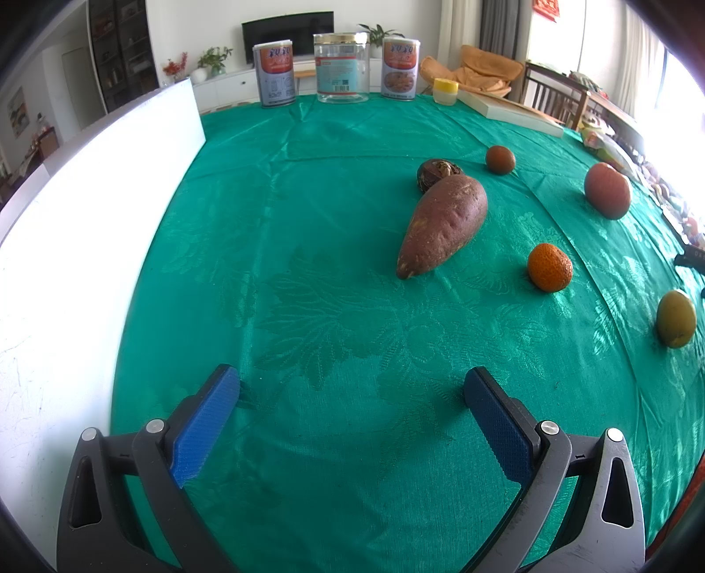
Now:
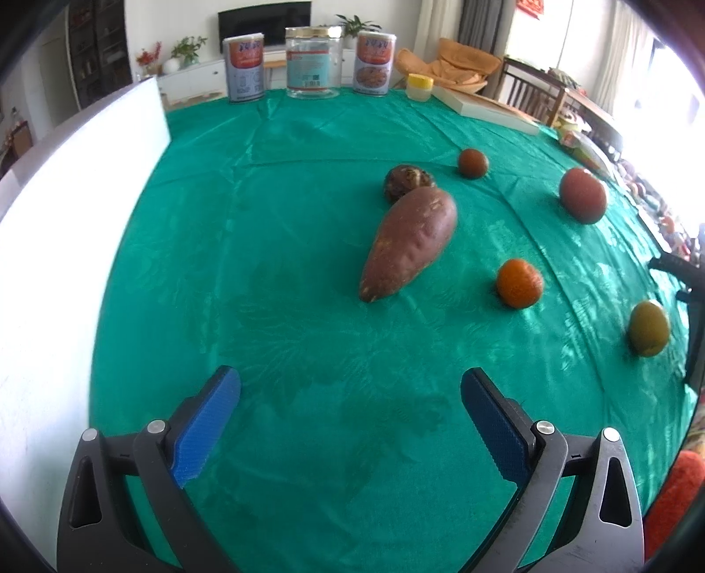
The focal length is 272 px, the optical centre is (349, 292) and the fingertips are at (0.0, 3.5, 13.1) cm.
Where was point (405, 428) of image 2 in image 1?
[441, 403]
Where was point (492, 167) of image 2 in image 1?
[519, 164]
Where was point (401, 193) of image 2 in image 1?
[433, 182]
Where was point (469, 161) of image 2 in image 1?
[497, 157]
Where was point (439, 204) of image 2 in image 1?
[470, 188]
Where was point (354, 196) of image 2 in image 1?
[388, 188]
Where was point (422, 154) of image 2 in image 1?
[451, 152]
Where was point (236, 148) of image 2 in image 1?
[272, 146]
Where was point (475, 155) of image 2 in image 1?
[502, 152]
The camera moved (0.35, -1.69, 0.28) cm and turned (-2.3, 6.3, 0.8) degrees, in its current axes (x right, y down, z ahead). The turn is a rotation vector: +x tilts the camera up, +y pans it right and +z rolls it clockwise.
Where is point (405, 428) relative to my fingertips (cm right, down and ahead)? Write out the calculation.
Match in image 1: (441, 403)
Lens distortion: too large to triangulate
Depth by eye ≈ 10.7 cm
Right of the camera ≈ 2.5 cm
Down from the camera ≈ 6.0 cm
From the fingertips = (right, down, depth) - fingertips = (2.5, 6.0, 10.7) - (0.0, 3.5, 13.1) = (2.5, 2.5, -2.4) cm
If I closed now, would that point be between the fingertips? maybe
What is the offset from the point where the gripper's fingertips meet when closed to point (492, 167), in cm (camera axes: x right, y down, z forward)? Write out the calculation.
Match in image 1: (519, 164)
Lens distortion: too large to triangulate
Depth by eye ≈ 25.2 cm
Right of the camera ≈ 16.2 cm
Down from the camera ≈ -14.1 cm
From the fingertips = (right, down, depth) - fingertips = (16.2, -14.1, 25.2) - (0.0, 3.5, 13.1) = (16.2, -17.6, 12.1) cm
If I closed now, would that point be between the fingertips? no
